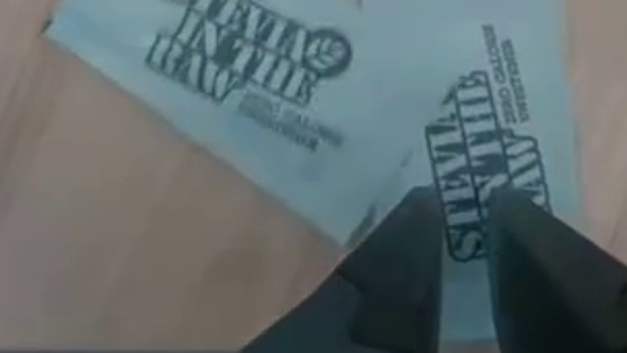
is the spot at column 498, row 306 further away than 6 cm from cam Yes
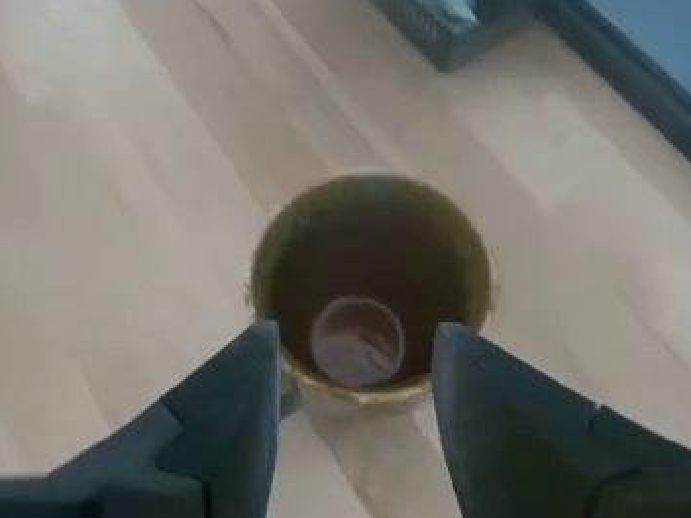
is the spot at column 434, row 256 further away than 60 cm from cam No
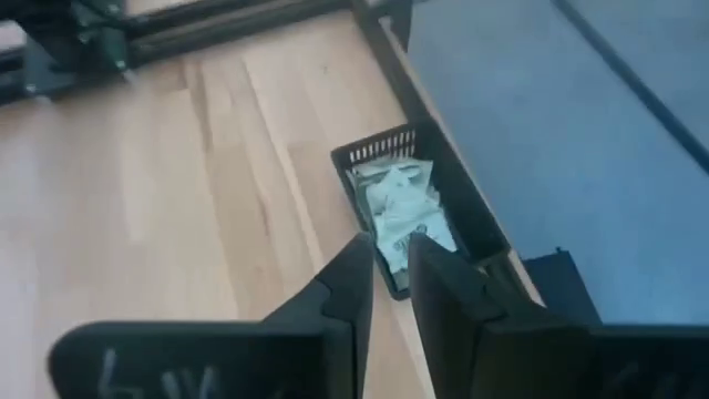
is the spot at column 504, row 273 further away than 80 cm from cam No
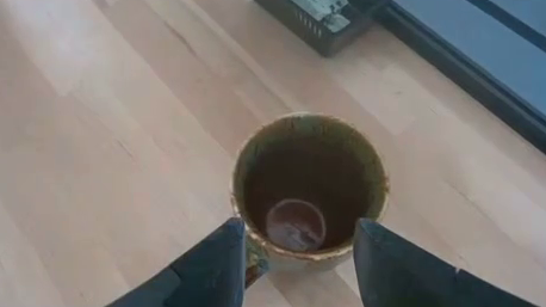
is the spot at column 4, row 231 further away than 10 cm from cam Yes
